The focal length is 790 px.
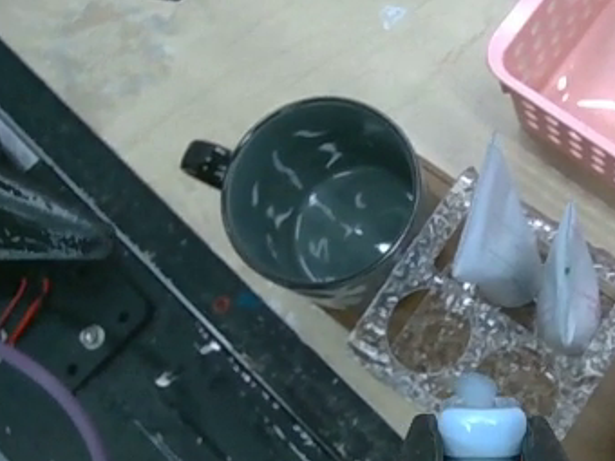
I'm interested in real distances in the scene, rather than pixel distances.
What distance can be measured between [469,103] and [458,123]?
1.4cm

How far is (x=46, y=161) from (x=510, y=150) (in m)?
0.29

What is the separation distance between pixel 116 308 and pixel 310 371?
0.12 m

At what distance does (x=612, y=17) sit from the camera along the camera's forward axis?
1.465 ft

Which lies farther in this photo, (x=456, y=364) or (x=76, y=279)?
(x=76, y=279)

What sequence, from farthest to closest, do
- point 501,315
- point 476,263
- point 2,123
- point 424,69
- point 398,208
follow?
1. point 2,123
2. point 424,69
3. point 398,208
4. point 501,315
5. point 476,263

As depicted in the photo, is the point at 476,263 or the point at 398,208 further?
the point at 398,208

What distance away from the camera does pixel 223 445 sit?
1.520ft

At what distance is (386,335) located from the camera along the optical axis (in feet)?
1.13

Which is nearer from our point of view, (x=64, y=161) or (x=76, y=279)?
(x=76, y=279)

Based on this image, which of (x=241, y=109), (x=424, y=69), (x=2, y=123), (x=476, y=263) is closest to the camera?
(x=476, y=263)

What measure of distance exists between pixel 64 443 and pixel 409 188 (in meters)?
0.25

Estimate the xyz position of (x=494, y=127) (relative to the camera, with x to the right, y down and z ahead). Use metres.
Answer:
(0.111, -0.062, 0.458)

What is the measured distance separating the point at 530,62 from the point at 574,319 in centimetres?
19.3

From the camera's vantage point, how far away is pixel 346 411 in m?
0.45

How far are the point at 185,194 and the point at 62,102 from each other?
111 mm

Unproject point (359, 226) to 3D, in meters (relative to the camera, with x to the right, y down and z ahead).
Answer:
(0.029, -0.002, 0.435)

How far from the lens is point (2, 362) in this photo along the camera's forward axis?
1.673 ft

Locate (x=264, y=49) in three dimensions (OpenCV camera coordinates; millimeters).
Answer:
(-25, -115, 519)

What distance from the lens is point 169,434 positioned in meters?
0.47

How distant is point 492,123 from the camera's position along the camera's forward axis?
459 millimetres

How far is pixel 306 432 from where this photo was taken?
455 millimetres

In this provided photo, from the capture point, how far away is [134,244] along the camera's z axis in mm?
517
